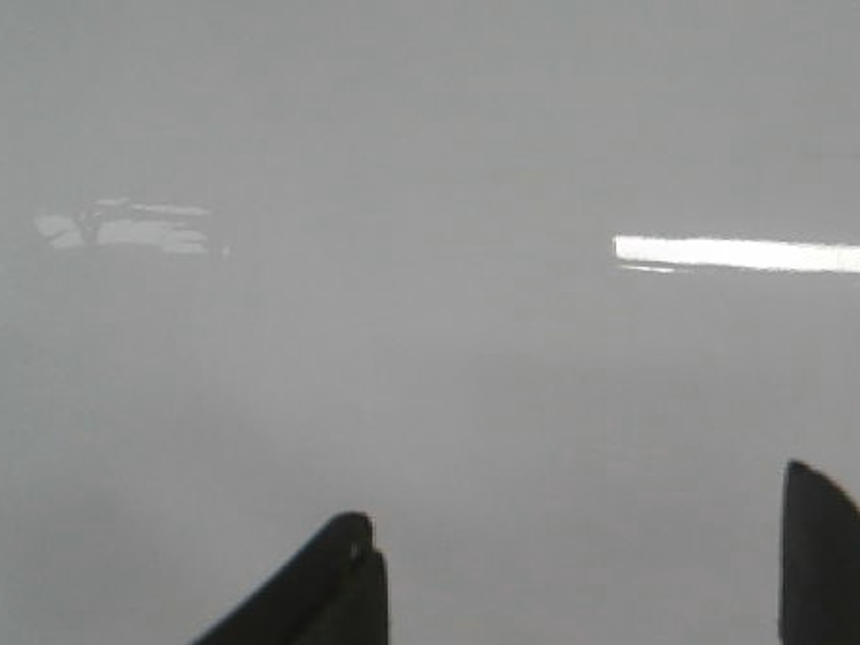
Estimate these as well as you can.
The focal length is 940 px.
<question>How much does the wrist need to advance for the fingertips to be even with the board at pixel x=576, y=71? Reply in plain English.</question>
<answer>Moving straight along its axis, the tool tip reaches the level of the board at pixel x=576, y=71 after 12 inches.</answer>
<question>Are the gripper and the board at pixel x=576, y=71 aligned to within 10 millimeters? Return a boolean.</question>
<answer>False</answer>
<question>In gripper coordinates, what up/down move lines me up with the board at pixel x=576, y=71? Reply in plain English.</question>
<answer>The up/down offset of the board at pixel x=576, y=71 from the tool axis, in gripper coordinates, is 1 inch up.</answer>
